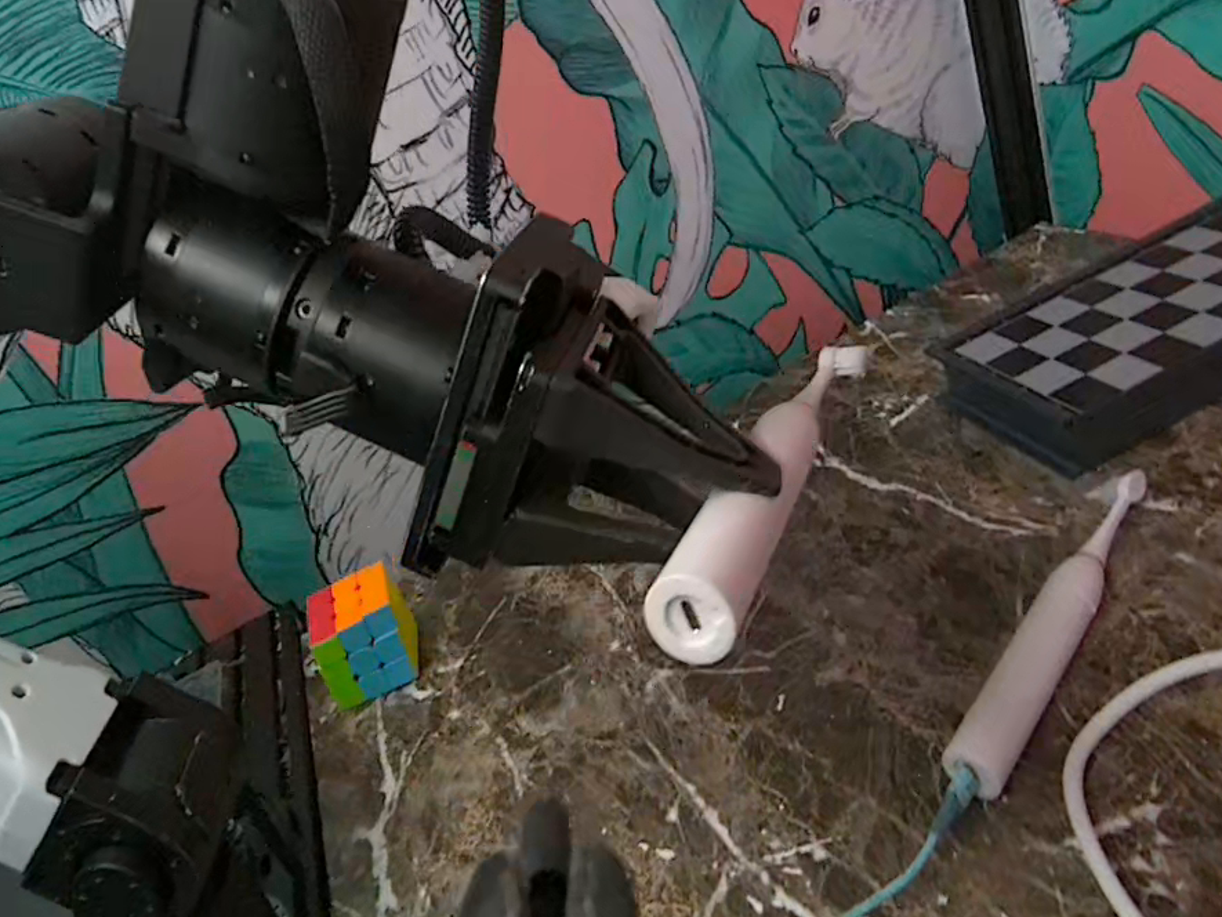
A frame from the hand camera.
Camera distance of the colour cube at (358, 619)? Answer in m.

Depth: 0.581 metres.

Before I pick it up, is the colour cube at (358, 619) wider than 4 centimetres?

yes

